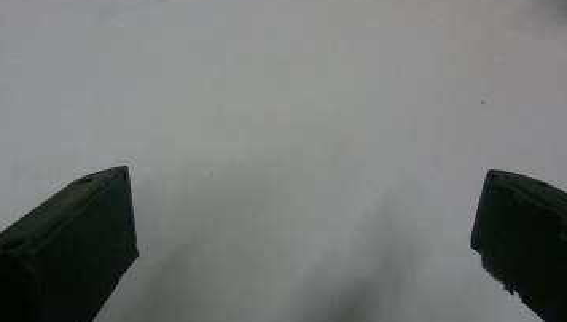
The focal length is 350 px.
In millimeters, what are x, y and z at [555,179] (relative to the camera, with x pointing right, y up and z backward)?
(133, -9, -173)

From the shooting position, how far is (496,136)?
0.595ft

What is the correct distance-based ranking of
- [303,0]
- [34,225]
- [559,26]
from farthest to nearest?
[559,26]
[303,0]
[34,225]

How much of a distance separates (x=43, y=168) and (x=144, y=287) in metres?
0.06

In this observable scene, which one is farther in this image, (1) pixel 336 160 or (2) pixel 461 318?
(1) pixel 336 160

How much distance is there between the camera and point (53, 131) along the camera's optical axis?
5.10 inches

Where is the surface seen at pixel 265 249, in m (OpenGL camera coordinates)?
(-0.007, -0.031, -0.122)

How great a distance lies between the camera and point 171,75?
0.16m

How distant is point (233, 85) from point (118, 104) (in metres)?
0.05

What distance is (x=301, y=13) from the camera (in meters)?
0.21

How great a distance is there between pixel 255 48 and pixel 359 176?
0.282 feet

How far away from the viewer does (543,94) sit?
21.1 cm

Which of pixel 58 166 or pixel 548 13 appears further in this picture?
pixel 548 13

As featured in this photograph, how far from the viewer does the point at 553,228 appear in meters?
0.07

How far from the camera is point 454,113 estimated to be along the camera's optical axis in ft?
0.60

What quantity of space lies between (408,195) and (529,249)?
0.248ft

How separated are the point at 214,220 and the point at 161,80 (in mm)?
72

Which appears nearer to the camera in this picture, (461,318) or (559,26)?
(461,318)

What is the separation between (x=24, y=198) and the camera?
11.4cm

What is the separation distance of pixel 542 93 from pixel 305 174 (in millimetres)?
167

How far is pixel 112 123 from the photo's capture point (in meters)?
0.14

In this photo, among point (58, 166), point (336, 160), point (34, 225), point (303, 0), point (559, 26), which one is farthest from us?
point (559, 26)

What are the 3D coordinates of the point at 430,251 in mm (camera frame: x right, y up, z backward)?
(57, -35, -136)
